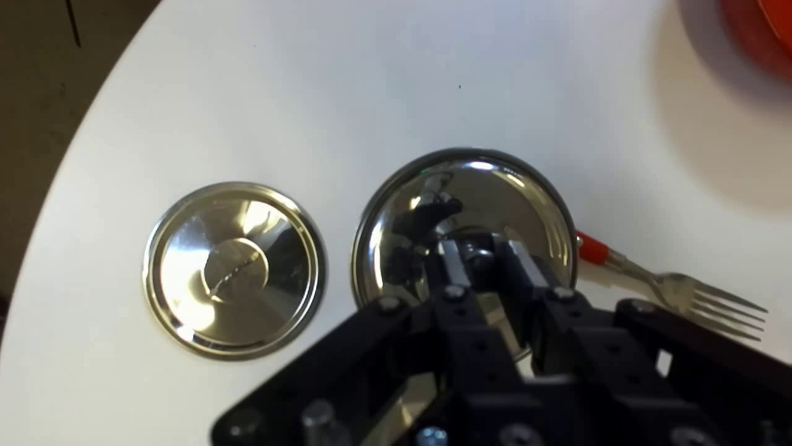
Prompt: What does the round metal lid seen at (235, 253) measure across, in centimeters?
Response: 10.1

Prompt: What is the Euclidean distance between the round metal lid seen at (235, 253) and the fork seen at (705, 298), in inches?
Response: 11.3

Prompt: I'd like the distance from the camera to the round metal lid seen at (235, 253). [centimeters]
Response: 26.1

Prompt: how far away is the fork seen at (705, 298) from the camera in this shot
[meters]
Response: 0.282

